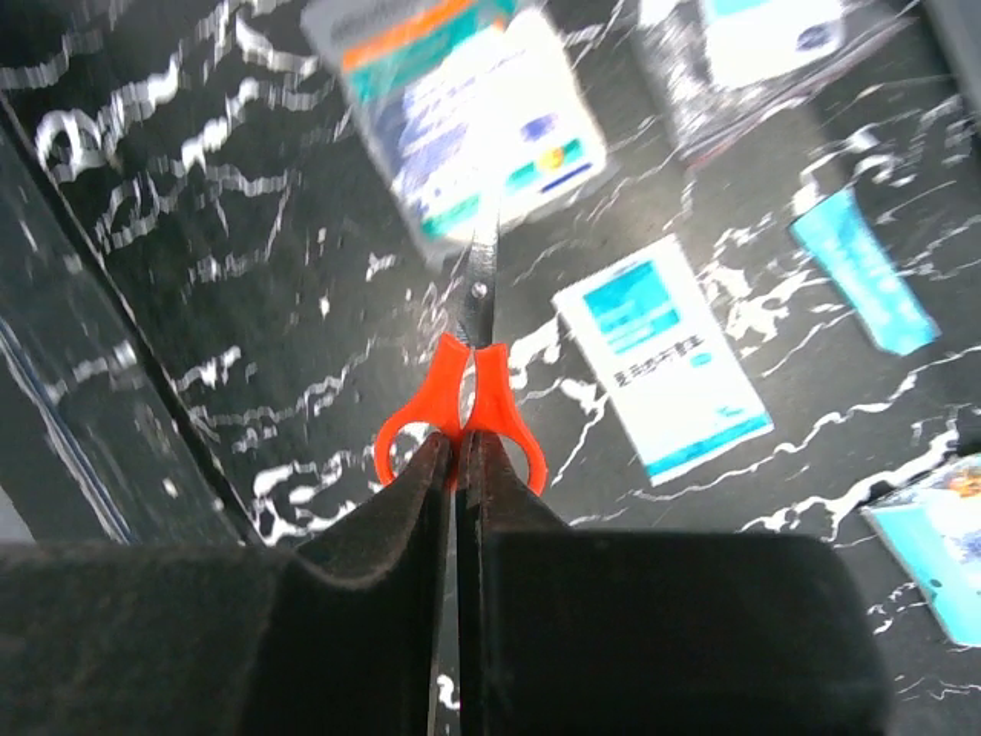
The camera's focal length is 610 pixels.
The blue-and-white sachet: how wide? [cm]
5.8
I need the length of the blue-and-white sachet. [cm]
10.1
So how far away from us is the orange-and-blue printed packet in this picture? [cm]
26.7
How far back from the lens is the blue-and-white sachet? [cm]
27.7
